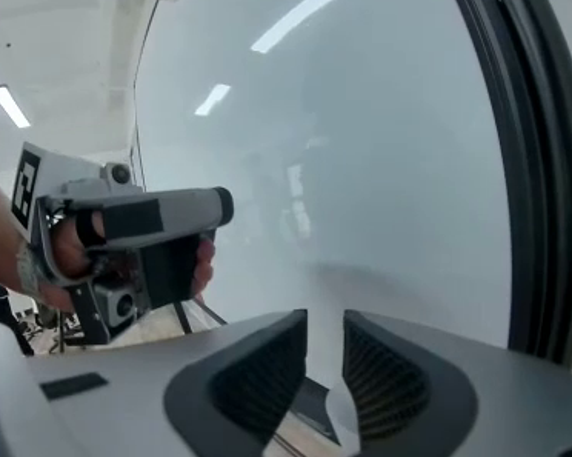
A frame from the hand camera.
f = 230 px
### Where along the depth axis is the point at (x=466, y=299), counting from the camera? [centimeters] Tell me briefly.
Looks like 11.3 cm.

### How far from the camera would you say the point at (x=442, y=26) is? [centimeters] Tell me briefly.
Estimated at 8.0 cm.

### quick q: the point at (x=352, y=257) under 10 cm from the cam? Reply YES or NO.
NO

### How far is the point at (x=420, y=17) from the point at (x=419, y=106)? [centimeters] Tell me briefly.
approx 5.6 cm

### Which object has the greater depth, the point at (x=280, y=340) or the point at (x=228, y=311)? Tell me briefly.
That would be the point at (x=228, y=311).

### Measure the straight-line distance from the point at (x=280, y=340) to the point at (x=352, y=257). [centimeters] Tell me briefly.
My estimate is 10.6 cm.

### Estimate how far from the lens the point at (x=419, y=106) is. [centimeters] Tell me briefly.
Depth: 10.7 cm.

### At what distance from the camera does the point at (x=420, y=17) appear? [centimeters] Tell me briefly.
The depth is 8.7 cm.

